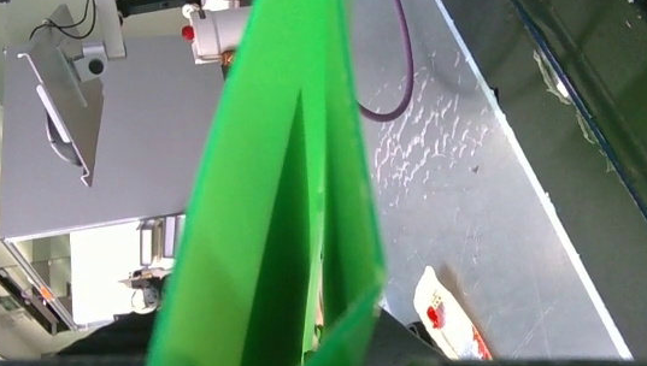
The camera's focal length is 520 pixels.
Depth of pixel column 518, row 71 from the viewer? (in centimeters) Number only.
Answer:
35.5
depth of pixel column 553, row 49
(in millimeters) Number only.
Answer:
324
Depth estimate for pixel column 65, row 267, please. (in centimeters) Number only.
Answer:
256.9
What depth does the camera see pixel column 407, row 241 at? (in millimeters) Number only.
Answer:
569
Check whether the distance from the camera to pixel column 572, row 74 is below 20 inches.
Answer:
yes
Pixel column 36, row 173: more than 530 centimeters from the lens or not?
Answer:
no
